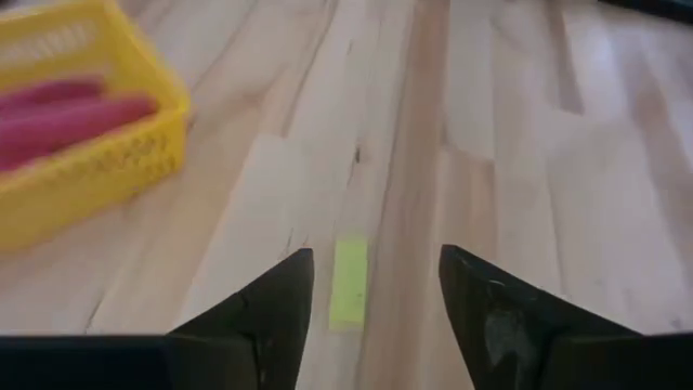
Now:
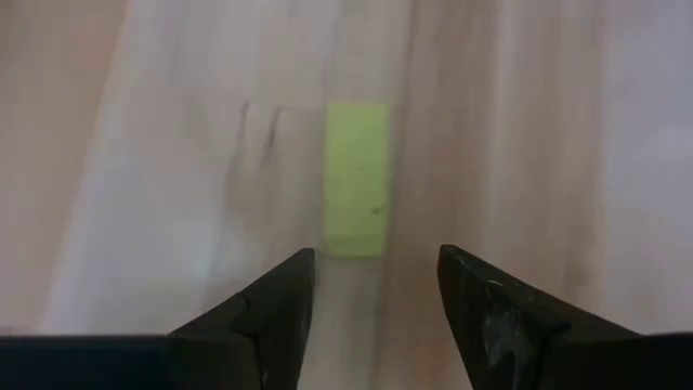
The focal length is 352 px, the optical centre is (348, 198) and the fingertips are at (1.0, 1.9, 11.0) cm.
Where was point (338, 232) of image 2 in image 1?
[337, 308]
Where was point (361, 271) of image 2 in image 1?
[347, 341]
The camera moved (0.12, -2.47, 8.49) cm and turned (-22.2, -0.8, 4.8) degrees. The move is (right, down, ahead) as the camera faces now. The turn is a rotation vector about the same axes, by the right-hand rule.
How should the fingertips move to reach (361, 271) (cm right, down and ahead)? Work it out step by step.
Match in image 1: (347, 341)
Lens distortion: small
Without the rotation = (347, 341) rotated by (22.2, 0.8, -4.8) degrees = (357, 197)
Parallax in y = 197 - 271 = -74 px
Pixels from centre = 197 - 198 = -1 px
Depth = (focal length * move down - pixels from centre * move ahead) / parallax = (352 * (-2.47) - (-1) * 8.49) / (-74) = (-869.44 - (-8.49)) / (-74) = -860.95 / (-74) = 11.6 cm
Right of the camera = (x - centre x) * depth / focal length = (361 - 348) * 11.6 / 352 = 0.4 cm
Down from the camera = (y - centre y) * depth / focal length = (271 - 198) * 11.6 / 352 = 2.4 cm
From the fingertips = (right, down, depth) - fingertips = (0.4, 2.4, 11.6) - (1.0, 1.9, 11.0) = (-0.6, 0.5, 0.6) cm
Between the fingers? yes
